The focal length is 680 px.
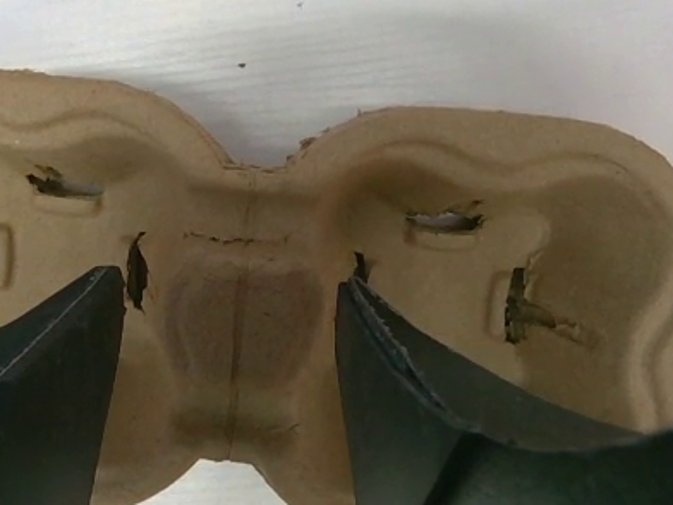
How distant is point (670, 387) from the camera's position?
0.164 m

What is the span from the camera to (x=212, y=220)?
14.4 centimetres

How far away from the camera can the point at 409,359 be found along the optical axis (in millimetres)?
98

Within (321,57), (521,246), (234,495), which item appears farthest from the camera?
(234,495)

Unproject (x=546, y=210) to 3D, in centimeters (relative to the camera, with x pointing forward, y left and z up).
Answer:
(17.7, -5.2, 1.1)

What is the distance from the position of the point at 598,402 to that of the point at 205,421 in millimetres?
94

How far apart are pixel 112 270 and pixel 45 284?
0.171 ft

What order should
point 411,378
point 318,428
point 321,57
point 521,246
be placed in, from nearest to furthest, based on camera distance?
point 411,378 → point 318,428 → point 521,246 → point 321,57

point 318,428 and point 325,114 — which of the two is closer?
point 318,428

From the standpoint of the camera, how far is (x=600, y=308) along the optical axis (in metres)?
0.174

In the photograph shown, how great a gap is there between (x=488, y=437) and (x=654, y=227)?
0.114 m

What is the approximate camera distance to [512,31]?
0.214 metres

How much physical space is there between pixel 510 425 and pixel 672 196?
4.15 inches

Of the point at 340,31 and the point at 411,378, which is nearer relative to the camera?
the point at 411,378

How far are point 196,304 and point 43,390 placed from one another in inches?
2.18

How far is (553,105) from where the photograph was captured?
0.219 m

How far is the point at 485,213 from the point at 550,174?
2.8 centimetres

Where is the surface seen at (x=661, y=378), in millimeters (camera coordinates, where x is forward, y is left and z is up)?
(164, -73, -28)

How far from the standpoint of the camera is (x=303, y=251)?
147mm

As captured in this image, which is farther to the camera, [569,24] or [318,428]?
[569,24]

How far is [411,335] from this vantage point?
0.108 metres

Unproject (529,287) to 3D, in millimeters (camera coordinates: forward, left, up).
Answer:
(192, -52, -9)

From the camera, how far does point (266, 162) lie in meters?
0.214
